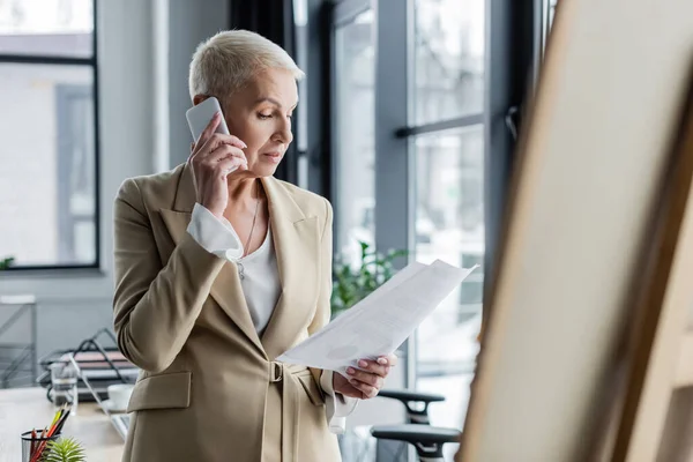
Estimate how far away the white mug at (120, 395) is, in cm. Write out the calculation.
Edge pixels: (120, 383), (120, 411)
Real span ~ 8.4 cm
Span in the image = 411 - 383 = 28 px
Focal length ~ 920 px
Depth = focal length * real span / span in the image = 920 * 8.4 / 28 = 276.0 cm
